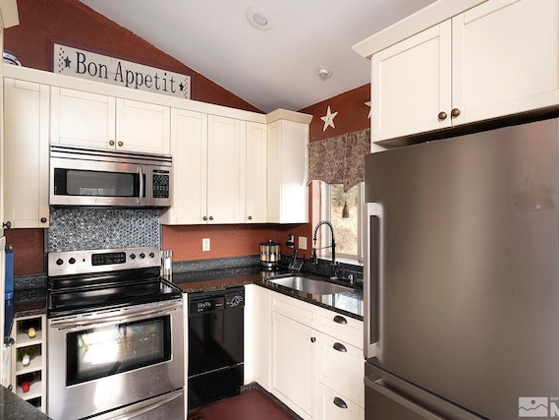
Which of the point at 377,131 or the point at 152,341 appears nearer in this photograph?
the point at 377,131

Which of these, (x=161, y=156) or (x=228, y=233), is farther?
(x=228, y=233)

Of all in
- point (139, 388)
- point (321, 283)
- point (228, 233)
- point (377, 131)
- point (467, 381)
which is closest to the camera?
point (467, 381)

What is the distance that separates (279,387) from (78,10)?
10.6 ft

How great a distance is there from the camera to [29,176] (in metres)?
2.26

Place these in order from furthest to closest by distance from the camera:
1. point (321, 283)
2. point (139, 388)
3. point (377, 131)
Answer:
point (321, 283) > point (139, 388) > point (377, 131)

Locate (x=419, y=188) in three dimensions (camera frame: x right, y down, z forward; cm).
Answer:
(56, -9, 139)

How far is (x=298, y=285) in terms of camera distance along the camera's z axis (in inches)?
118

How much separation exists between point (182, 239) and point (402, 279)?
213 cm

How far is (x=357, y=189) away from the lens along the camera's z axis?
2865 millimetres

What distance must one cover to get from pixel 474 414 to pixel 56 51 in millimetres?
3302

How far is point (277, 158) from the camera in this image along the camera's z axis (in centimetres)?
310

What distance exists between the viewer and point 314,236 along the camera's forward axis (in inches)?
109

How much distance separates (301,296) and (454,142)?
1.41 meters

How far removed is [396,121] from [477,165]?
53cm

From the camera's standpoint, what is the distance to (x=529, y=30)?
117 cm

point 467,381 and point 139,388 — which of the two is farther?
point 139,388

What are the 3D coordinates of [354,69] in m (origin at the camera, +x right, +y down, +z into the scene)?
(0.54, -1.01, 2.51)

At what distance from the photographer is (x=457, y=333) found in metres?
1.26

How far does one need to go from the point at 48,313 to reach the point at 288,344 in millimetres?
1484

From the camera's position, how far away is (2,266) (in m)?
1.45

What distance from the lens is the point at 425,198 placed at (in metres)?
1.37

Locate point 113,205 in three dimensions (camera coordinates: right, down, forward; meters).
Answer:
(-1.14, -0.03, 2.42)
